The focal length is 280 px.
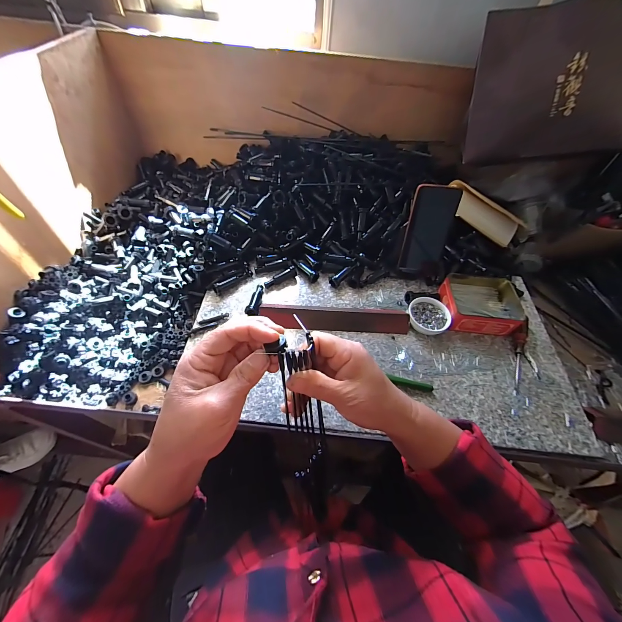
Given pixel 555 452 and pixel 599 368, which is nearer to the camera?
pixel 555 452

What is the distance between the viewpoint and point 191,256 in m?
0.532

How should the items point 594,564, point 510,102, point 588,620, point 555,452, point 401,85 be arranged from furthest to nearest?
point 594,564
point 401,85
point 510,102
point 555,452
point 588,620

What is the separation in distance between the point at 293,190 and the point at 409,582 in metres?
0.599

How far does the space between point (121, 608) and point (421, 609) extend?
234mm

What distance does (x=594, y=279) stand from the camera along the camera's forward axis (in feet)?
1.945

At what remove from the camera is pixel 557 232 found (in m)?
0.630

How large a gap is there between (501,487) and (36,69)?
0.826 metres

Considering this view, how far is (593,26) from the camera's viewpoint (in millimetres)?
450

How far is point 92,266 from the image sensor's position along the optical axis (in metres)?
0.483

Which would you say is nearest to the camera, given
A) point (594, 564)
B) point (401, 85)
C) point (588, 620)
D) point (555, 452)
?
point (588, 620)

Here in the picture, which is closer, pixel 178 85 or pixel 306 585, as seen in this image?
pixel 306 585

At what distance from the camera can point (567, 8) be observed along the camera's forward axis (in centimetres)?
44.4

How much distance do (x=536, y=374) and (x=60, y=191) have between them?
2.901ft

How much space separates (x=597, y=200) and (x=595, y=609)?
0.701 metres

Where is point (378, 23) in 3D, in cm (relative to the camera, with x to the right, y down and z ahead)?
(13.4, -57.1, 56.2)

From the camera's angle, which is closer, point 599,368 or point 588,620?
point 588,620

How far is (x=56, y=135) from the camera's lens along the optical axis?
0.475 m

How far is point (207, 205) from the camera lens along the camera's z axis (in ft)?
1.881

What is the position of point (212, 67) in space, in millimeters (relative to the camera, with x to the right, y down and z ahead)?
(-197, -484, 563)

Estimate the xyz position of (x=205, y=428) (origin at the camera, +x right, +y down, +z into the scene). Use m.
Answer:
(-0.075, 0.083, 0.200)

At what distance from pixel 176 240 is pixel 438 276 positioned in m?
0.526

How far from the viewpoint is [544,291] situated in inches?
24.50
